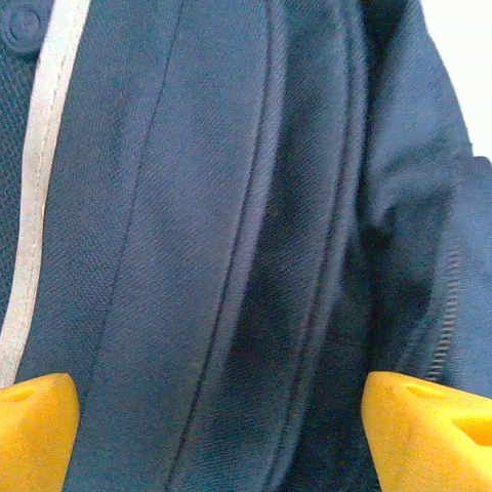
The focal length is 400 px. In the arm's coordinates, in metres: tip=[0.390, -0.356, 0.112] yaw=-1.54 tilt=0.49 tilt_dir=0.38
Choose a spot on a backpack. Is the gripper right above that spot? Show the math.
Backpack: pixel (222, 205)
Where the gripper would land: (227, 377)
Error right in the picture ~ 0.001 m
Error up in the picture ~ 0.044 m
Picture right, in the arm's axes = (cos(yaw), sin(yaw)) = (cos(-1.54), sin(-1.54)) = (0.031, -1.000)
Picture up, in the arm's axes = (-sin(yaw), cos(yaw)) = (1.000, 0.031)
Move = error right * picture right + error up * picture up = 0.001 * (0.031, -1.000) + 0.044 * (1.000, 0.031) = (0.044, 0.000) m
Target = tip + move = (0.390, -0.356) + (0.044, 0.000) = (0.434, -0.356) m
Length of the move = sqrt(0.044**2 + 0.000**2) = 0.044 m
Lined up (within 0.02 m)? 0.044 >= 0.02, so no
